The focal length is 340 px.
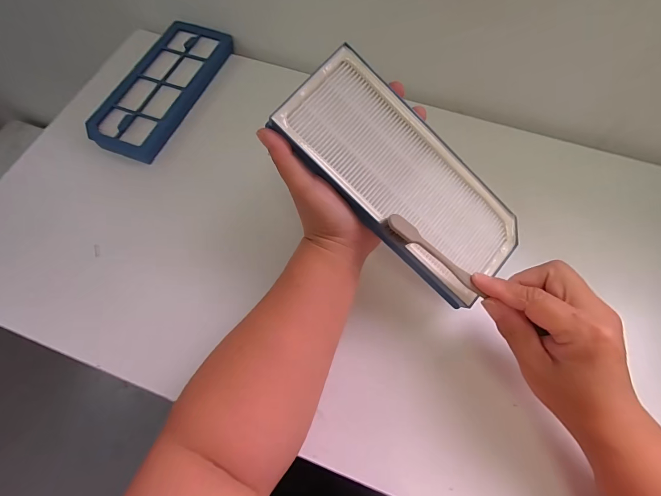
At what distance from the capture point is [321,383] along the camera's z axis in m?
0.253

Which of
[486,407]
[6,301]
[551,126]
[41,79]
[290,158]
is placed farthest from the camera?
[41,79]

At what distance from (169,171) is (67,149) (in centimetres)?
13.0

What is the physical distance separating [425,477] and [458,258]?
0.172m

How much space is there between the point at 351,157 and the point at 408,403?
0.208 m

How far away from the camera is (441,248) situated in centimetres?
25.8

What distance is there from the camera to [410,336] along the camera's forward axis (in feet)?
0.991

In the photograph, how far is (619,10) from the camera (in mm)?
286

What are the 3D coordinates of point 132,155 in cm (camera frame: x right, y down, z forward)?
(-21.7, -10.2, 36.8)

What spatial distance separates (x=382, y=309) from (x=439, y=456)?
0.406ft

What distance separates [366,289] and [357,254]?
0.231 ft

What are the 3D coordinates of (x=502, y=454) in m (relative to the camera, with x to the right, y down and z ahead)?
(0.137, 0.164, 0.267)

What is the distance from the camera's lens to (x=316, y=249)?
25.1cm

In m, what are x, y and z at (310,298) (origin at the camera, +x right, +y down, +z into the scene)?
(-0.015, 0.036, 0.246)

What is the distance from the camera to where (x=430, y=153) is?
0.260 m

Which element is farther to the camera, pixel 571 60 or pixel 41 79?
pixel 41 79

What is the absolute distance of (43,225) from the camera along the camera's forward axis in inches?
14.71

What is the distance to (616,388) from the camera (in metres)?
0.198

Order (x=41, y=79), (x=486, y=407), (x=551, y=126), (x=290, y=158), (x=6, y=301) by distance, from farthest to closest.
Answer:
(x=41, y=79)
(x=551, y=126)
(x=6, y=301)
(x=486, y=407)
(x=290, y=158)

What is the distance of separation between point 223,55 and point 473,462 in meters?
0.519

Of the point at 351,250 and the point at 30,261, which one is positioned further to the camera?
the point at 30,261

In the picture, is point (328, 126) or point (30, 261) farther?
point (30, 261)

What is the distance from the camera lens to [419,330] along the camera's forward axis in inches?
11.94
